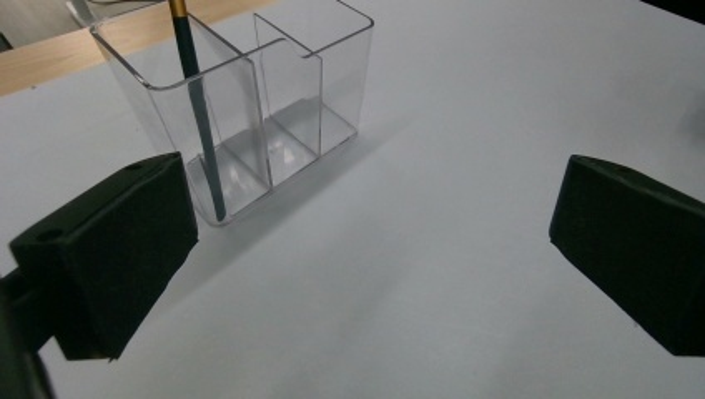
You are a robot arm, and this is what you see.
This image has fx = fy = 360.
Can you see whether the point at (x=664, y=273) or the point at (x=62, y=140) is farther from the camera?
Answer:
the point at (x=62, y=140)
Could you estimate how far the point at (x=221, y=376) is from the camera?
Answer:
about 6.7 inches
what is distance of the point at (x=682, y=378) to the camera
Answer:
about 7.3 inches
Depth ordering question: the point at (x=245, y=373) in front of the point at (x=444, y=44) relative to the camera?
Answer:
yes
